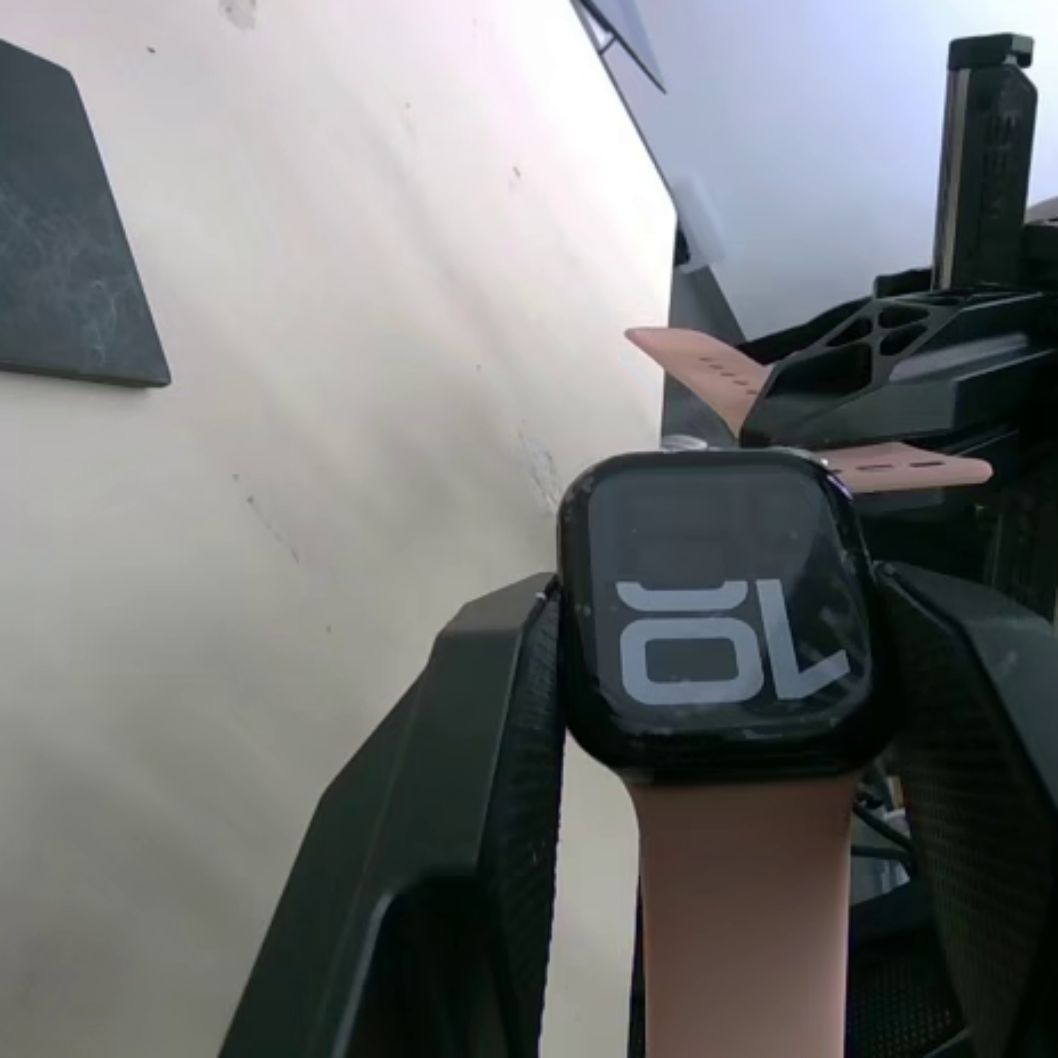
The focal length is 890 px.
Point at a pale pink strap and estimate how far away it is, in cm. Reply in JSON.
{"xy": [742, 863], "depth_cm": 8.8}
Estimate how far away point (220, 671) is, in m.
0.126
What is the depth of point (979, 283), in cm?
15.8
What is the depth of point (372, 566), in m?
0.165
